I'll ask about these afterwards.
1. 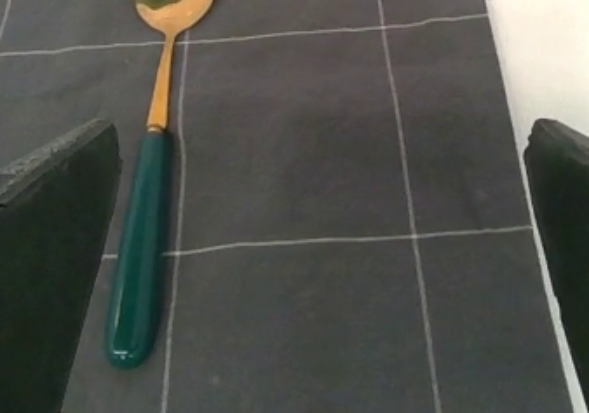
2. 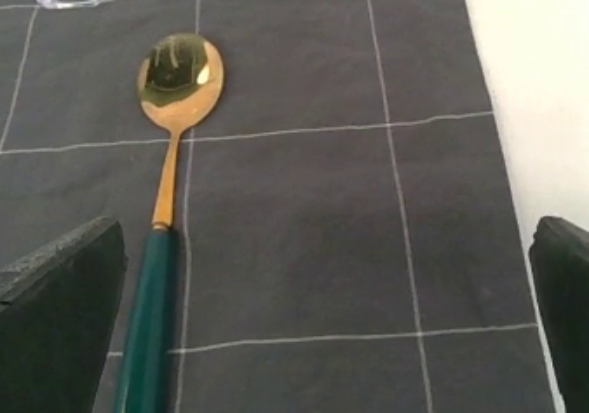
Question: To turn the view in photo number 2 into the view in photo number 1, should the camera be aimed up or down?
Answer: Down.

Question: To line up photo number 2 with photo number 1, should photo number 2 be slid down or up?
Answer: Up.

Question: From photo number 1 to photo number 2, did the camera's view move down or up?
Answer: Up.

